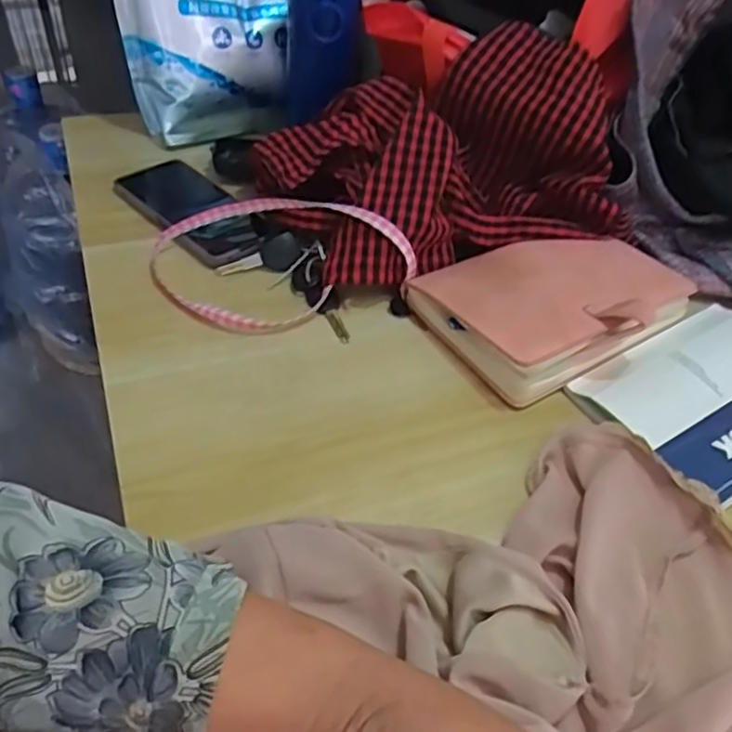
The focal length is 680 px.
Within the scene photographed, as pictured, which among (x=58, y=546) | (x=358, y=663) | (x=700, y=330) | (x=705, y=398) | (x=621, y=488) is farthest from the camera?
(x=700, y=330)

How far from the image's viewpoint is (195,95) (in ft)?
2.29

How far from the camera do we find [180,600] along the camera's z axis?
0.27m

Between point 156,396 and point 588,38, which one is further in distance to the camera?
point 588,38

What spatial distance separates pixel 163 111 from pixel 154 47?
0.06 metres

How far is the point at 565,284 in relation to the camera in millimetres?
552

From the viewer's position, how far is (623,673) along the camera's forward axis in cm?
34.5

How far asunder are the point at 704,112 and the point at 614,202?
0.12 metres

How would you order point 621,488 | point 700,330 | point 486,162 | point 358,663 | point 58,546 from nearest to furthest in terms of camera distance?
point 358,663
point 58,546
point 621,488
point 700,330
point 486,162

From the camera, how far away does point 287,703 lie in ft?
0.83

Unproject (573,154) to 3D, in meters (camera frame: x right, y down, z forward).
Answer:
(0.187, -0.190, 0.613)

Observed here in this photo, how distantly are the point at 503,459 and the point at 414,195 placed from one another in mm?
231

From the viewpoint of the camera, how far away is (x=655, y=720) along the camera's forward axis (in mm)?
349

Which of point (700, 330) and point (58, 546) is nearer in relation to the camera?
point (58, 546)

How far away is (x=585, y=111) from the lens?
23.64 inches

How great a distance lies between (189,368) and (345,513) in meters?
0.17

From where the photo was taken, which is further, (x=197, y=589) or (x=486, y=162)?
(x=486, y=162)

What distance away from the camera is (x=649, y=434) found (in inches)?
19.31

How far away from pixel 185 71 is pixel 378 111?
0.690 feet

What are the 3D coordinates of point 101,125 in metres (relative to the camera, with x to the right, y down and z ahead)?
(-0.291, -0.265, 0.750)

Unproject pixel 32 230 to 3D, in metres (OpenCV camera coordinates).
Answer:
(-0.595, -0.242, 1.217)

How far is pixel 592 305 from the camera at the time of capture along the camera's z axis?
1.759 feet

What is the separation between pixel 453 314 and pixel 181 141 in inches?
15.32
